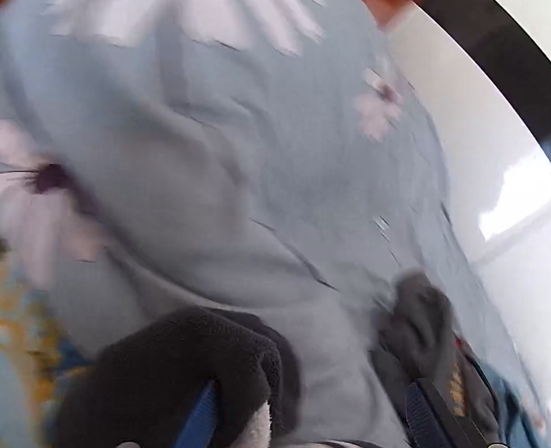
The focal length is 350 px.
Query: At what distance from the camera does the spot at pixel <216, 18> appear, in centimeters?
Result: about 21.1cm
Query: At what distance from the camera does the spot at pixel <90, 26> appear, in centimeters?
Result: about 15.6cm
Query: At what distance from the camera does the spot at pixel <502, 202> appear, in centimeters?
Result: about 111.3cm
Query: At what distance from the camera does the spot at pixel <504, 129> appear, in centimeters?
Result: about 105.1cm
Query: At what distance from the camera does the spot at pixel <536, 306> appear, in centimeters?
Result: about 112.0cm
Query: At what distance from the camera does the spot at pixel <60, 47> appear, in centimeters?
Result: about 15.0cm
